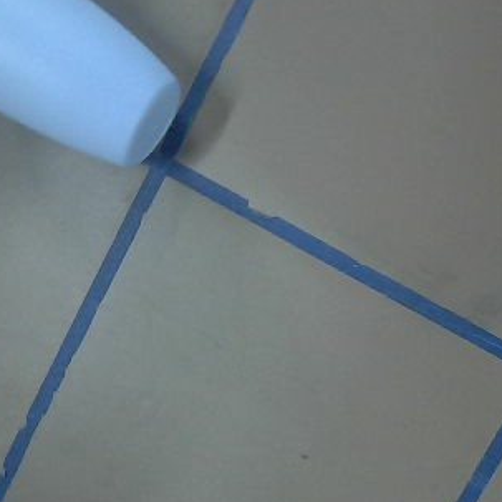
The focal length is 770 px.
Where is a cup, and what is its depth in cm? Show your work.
Location: (17, 38)
Opposite edges: (15, 119), (93, 2)
Apparent size = √((93 − 15)² + (119 − 2)²) = 141 px
True size ≈ 7.0 cm
Distance = focal length × true size ÷ apparent size = 770 × 7.0 ÷ 141 = 38.2 cm
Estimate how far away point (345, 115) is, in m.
0.42
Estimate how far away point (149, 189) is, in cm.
43.6
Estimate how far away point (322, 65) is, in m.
0.42
